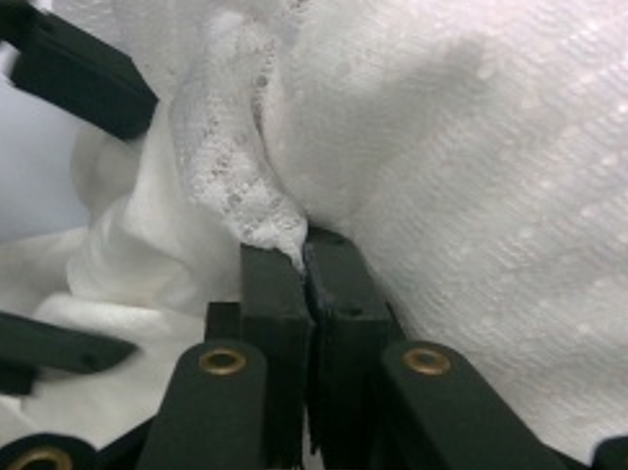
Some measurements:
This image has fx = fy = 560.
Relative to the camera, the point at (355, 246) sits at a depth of 98 millimeters.
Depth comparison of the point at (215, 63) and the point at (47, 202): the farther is the point at (47, 202).
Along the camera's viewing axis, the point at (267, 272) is 89 millimeters out.
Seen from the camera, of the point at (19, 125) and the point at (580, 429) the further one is the point at (19, 125).
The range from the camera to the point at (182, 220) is 111 millimeters.
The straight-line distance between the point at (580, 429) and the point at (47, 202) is 190 millimeters.
